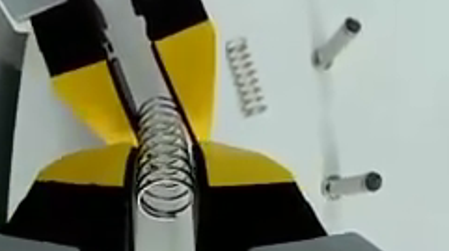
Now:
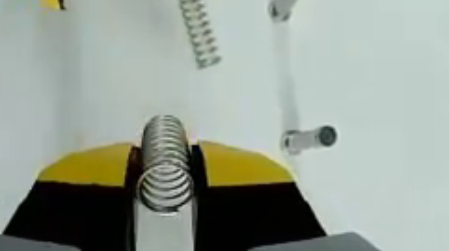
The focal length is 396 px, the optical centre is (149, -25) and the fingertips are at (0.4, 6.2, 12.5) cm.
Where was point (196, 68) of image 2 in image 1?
[242, 116]
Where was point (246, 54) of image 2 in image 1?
[291, 102]
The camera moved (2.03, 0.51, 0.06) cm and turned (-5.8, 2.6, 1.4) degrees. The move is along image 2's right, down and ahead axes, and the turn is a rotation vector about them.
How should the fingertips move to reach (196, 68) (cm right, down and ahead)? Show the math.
In image 1: (242, 116)
Lens distortion: too large to triangulate
Depth ≈ 25.1 cm
Right of the camera ≈ 3.0 cm
Down from the camera ≈ 6.1 cm
Offset = (right, down, depth) - fingertips = (3.0, 6.1, 25.1) - (0.4, 6.2, 12.5) = (2.6, -0.1, 12.6) cm
Between the fingers? no
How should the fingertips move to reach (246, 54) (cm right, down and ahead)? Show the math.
In image 1: (291, 102)
Lens distortion: too large to triangulate
Depth ≈ 25.4 cm
Right of the camera ≈ 6.4 cm
Down from the camera ≈ 5.3 cm
Offset = (right, down, depth) - fingertips = (6.4, 5.3, 25.4) - (0.4, 6.2, 12.5) = (6.0, -0.9, 12.9) cm
Between the fingers? no
